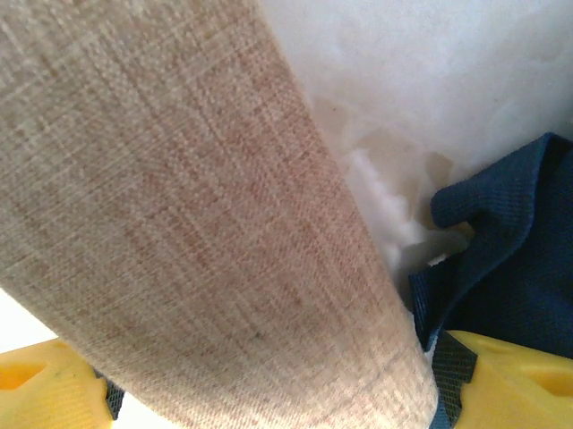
> Distance, the surface at 149,291 to the surface at 497,336?
About 0.084 metres
> From the camera, how far is the surface at 547,62?
About 0.090 metres
> Next, the distance between the surface at 19,366 and the surface at 547,62.
About 0.142 metres
> Is the surface at 19,366 at less than 0.04 metres from the camera?
No
> Which is the more faraway one, the surface at 149,291 or the surface at 497,336?
The surface at 497,336
> What depth does the camera see the surface at 466,281 at?
About 0.091 metres
> Estimate how far from the lens the surface at 404,43 is.
About 0.082 metres
> For this image, determine the depth of the surface at 513,323.
About 0.085 metres
